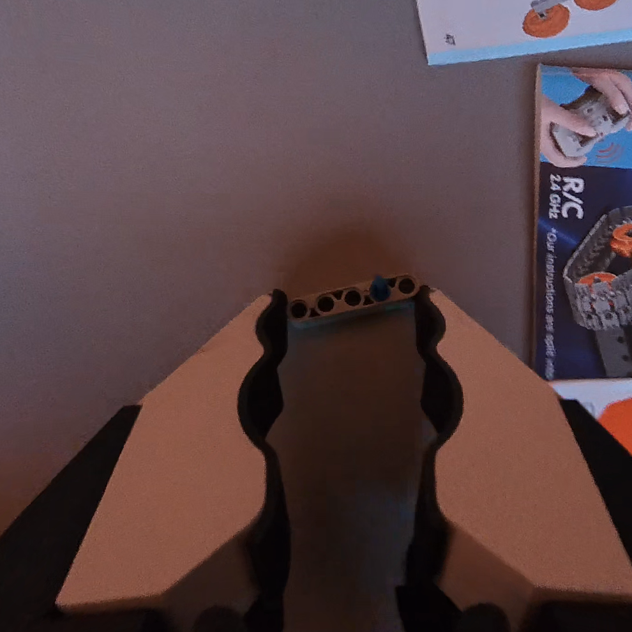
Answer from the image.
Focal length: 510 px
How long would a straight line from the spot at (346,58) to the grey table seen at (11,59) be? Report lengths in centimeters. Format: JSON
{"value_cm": 11}

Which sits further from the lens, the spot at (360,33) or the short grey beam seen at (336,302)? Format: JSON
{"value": "spot at (360,33)"}

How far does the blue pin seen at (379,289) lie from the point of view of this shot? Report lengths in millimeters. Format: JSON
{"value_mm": 147}

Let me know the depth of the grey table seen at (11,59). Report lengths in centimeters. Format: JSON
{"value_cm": 19}

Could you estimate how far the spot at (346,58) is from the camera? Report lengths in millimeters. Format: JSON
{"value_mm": 177}

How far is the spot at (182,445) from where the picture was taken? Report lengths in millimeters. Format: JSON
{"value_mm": 86}

